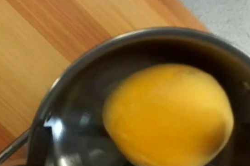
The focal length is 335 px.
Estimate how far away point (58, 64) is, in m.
0.22
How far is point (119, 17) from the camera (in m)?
0.22
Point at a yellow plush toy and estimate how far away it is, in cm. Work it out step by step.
Pixel: (168, 118)
Edges: (123, 154), (217, 81)
Size in pixels = √((217 - 123)² + (154 - 81)²) = 119 px
Actual size ≈ 6.1 cm
Distance = focal length × actual size / size in pixels = 335 × 6.1 / 119 = 17.2 cm
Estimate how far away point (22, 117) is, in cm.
22.2
